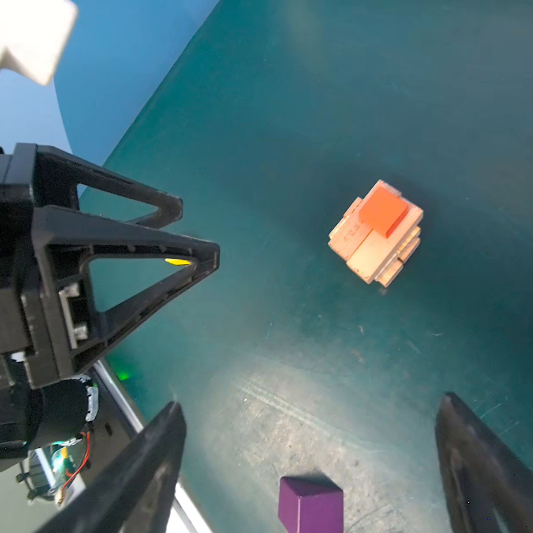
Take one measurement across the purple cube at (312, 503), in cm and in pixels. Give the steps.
Physical size: about 5.5 cm
Edges: (278, 503), (343, 503)
Size in pixels = 343 - 278 = 65 px
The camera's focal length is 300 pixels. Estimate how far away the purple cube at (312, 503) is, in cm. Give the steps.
Distance = focal length * physical size / size in pixels = 300 * 5.5 / 65 = 25.4 cm
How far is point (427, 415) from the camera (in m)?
0.248
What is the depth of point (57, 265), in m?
0.119
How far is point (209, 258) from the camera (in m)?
0.158
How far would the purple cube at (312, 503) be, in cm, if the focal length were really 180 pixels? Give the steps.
Distance = focal length * physical size / size in pixels = 180 * 5.5 / 65 = 15.2 cm
